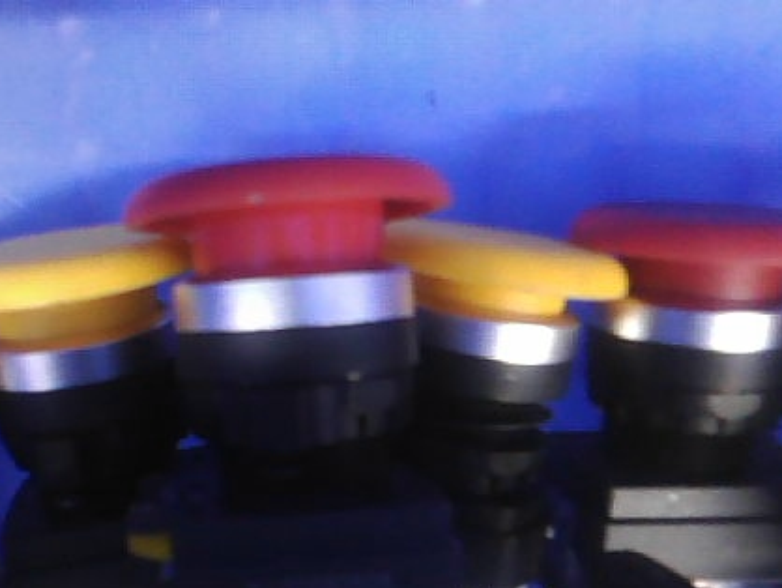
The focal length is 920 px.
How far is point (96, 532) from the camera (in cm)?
12.4
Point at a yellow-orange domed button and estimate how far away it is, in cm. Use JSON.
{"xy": [58, 289], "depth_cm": 10.8}
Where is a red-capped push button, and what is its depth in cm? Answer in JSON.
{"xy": [309, 214], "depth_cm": 9.4}
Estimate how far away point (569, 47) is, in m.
0.150
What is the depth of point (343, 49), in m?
0.146
